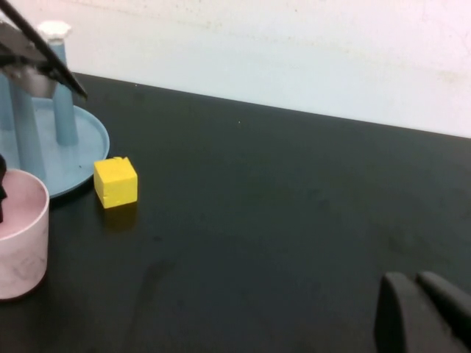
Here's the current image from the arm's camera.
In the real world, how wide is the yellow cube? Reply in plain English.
That'd be about 3.6 centimeters.
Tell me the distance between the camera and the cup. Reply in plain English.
Maybe 28.0 centimeters.
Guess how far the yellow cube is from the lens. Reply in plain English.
Its depth is about 33.2 centimeters.
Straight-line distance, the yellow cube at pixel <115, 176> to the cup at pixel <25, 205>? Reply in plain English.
Roughly 7.0 centimeters in a straight line.
